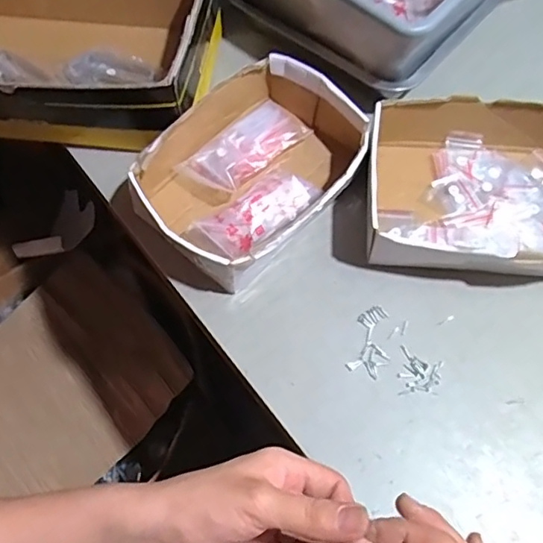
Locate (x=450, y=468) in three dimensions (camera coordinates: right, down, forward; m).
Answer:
(0.153, 0.168, 0.466)

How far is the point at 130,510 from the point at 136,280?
70.9 cm

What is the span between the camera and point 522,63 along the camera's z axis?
0.675m

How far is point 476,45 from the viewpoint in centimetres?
68.4

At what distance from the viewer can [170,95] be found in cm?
54.2

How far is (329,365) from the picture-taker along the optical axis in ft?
1.700

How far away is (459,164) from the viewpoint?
602 mm

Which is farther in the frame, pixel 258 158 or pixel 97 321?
pixel 97 321

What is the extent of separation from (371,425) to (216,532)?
211 millimetres

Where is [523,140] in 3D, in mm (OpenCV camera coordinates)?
(278, -145, 604)

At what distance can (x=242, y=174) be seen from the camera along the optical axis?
1.969 feet

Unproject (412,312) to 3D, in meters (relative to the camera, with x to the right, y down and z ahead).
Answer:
(0.138, 0.041, 0.534)

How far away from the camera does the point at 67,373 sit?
1007 millimetres

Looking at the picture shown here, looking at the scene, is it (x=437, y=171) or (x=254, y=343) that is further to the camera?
(x=437, y=171)

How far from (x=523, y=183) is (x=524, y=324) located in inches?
6.29

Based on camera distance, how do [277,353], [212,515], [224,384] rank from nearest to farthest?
[212,515] → [277,353] → [224,384]

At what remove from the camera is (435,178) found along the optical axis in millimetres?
591

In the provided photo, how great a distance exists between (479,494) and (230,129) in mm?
434

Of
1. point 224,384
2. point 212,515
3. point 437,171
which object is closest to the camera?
point 212,515

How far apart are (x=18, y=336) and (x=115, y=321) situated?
0.623 ft

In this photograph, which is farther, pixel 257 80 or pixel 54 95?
pixel 257 80

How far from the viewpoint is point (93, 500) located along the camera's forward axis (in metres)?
0.337

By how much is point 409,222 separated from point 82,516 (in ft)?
1.327
